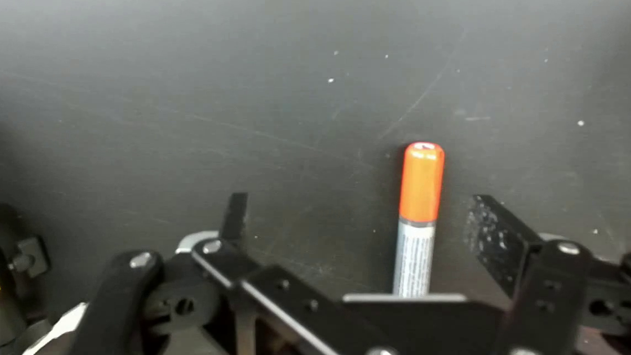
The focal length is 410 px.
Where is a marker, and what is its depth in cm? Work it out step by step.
Position in the image: (418, 224)
Opposite edges: (398, 218), (436, 222)
Size in the image = sqrt((436 - 398)**2 + (222 - 218)**2) = 38 px
Physical size ~ 1.7 cm
Depth = focal length * physical size / size in the image = 410 * 1.7 / 38 = 18.3 cm
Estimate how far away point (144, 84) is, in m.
0.208
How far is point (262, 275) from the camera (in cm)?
9.6
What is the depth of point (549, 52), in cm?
18.7
